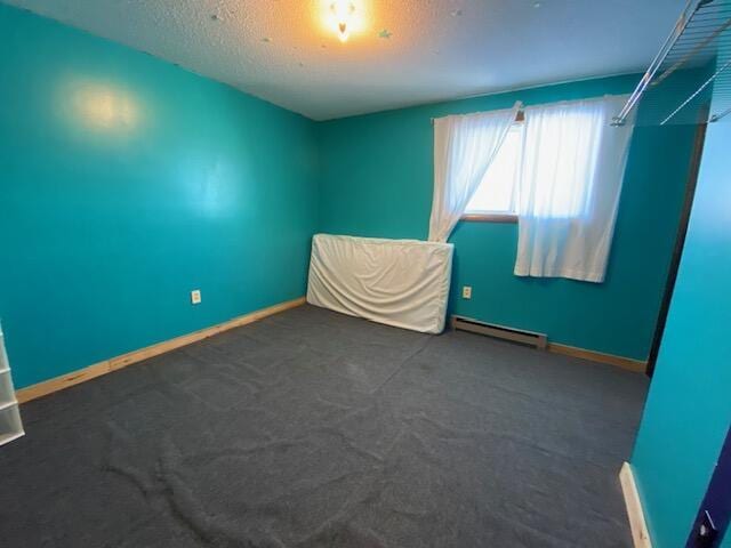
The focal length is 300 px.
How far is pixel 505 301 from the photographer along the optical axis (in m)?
2.73

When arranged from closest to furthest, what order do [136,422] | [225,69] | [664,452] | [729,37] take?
[664,452] < [729,37] < [136,422] < [225,69]

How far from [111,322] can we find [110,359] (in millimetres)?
248

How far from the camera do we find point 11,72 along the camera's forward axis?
60.9 inches

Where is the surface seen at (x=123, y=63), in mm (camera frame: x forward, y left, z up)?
(1932, 1538, 1342)

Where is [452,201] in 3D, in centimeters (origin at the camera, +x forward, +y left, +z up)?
(282, -81, 67)

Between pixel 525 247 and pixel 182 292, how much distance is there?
285cm

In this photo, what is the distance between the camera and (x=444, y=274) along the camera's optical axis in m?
2.76

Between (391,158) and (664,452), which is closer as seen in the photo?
(664,452)

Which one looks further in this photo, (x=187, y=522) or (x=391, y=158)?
(x=391, y=158)

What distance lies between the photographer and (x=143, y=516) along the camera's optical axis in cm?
108

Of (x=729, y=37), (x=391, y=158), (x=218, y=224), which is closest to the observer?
(x=729, y=37)

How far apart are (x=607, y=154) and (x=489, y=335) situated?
5.41ft

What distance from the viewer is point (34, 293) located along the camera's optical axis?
172 cm

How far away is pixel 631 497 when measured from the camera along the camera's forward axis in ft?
3.84

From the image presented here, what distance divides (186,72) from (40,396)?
2327 millimetres

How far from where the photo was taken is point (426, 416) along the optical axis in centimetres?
166

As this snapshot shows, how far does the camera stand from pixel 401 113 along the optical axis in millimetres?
2992

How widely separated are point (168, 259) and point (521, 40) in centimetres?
275

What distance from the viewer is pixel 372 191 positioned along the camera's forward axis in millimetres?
3279

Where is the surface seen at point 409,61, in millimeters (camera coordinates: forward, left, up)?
(2004, -290, 1407)

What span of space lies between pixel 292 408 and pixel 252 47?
2.18 m

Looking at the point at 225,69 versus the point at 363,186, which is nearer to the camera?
the point at 225,69
